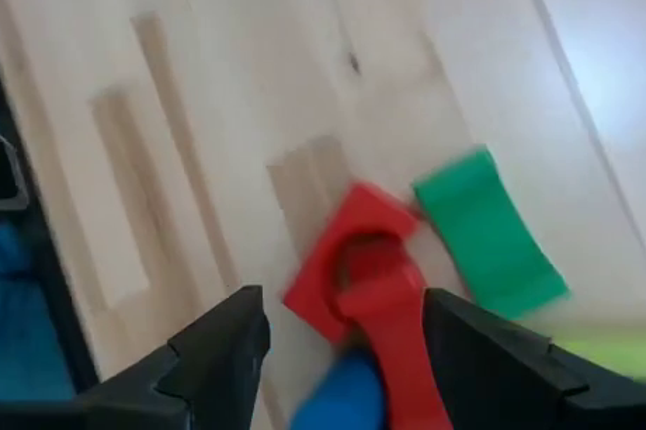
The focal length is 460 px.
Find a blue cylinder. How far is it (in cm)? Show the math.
Pixel: (339, 419)
Edges: (295, 415), (384, 415)
Size in pixels = 384 - 295 = 89 px
Actual size ~ 3.1 cm
Depth = focal length * actual size / size in pixels = 460 * 3.1 / 89 = 16.0 cm
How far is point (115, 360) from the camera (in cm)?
25.6
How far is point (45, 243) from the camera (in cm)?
26.6
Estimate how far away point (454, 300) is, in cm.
9.6
